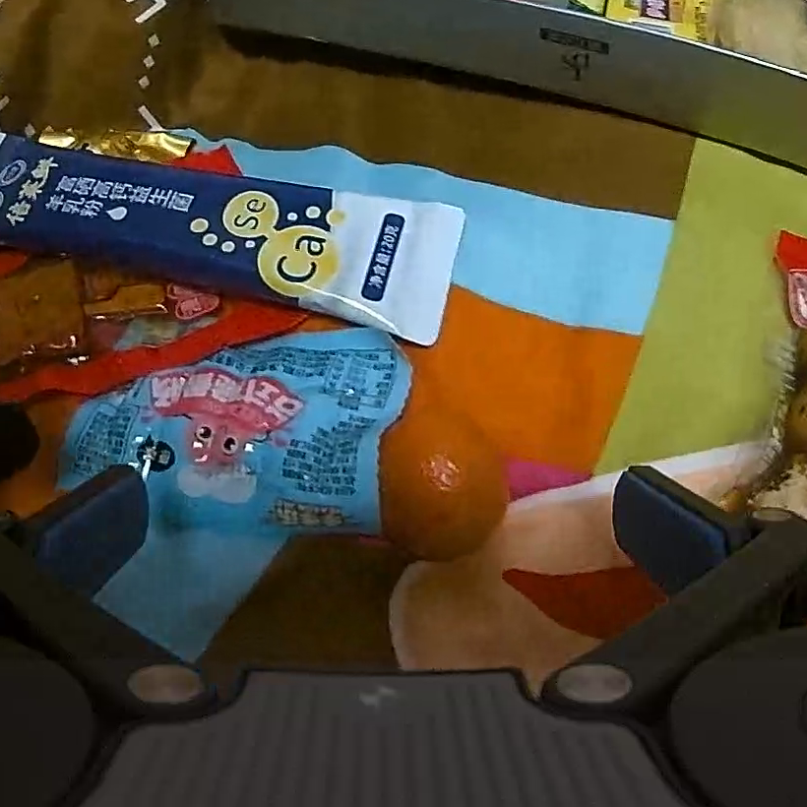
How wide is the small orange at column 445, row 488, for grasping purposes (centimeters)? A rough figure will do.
About 3 cm.
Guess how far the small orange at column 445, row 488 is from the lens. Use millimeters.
162 mm.
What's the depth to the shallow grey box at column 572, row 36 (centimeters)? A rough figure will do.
That's 22 cm.
